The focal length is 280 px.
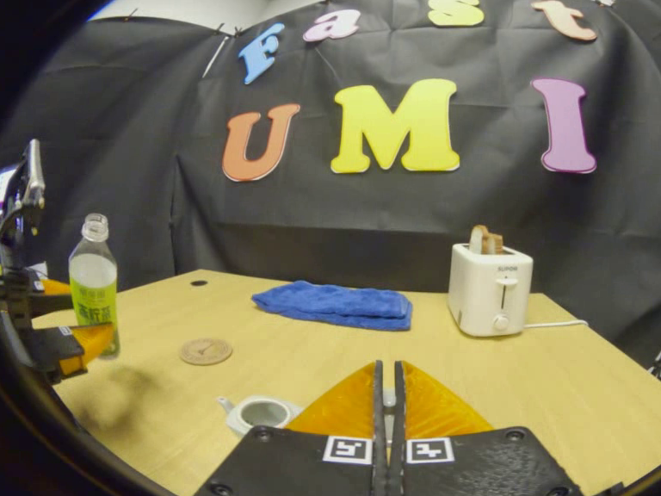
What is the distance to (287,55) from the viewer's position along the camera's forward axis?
83.3cm

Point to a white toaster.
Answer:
[490,288]

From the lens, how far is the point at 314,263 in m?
0.82

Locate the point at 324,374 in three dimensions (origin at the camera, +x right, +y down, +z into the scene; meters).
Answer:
(-0.018, 0.204, 0.359)

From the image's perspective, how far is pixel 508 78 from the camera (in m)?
0.50

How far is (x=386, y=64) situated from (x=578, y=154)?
0.64 m

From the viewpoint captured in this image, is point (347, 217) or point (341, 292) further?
point (347, 217)

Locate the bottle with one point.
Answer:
(94,288)

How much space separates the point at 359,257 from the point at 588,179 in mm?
670

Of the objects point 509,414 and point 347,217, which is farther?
point 347,217

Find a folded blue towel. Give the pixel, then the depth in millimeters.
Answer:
(335, 304), 601 millimeters

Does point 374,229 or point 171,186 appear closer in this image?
point 374,229

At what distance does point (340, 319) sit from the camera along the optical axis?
0.55 meters

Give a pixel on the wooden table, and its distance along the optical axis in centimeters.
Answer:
(597,391), 17.4 centimeters

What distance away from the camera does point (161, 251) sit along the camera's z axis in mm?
995

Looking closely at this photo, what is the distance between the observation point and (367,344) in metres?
0.45

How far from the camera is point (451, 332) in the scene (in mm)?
465

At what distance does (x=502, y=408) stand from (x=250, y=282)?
78.0cm

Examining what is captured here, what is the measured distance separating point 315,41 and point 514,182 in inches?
36.37

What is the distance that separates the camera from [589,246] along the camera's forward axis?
462 mm

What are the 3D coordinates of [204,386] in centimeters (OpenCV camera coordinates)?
(-18.7, 20.9, 30.6)
